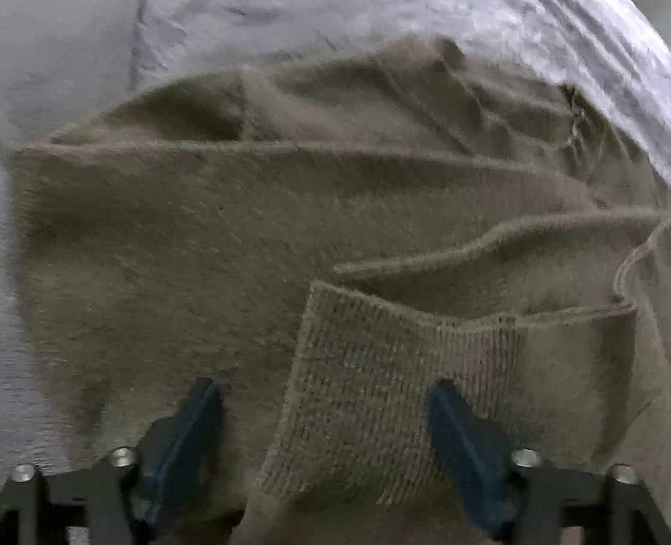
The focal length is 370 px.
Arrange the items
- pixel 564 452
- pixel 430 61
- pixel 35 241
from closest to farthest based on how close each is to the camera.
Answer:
1. pixel 35 241
2. pixel 564 452
3. pixel 430 61

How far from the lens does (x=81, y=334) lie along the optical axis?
3.96 inches

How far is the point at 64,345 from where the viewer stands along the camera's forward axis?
98 mm

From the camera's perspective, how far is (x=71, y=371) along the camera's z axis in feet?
0.32

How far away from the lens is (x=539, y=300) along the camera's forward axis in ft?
0.50

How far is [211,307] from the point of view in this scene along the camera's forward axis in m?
0.12

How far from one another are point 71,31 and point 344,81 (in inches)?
6.06

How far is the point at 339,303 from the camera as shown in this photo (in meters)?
0.12

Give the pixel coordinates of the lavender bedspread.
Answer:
(23,31)

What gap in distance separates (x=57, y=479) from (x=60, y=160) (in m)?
0.11

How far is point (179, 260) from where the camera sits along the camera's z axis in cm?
11.7

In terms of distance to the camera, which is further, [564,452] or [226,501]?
[564,452]

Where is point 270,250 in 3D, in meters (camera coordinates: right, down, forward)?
(-0.023, -0.008, 0.127)

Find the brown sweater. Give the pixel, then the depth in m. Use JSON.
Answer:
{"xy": [213, 239], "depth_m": 0.122}

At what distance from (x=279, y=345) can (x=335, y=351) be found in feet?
0.06

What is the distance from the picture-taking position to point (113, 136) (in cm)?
12.1

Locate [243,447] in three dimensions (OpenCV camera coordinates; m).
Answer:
(-0.030, 0.058, 0.110)

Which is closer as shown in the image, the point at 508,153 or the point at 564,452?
the point at 564,452

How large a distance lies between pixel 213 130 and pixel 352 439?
0.423 feet
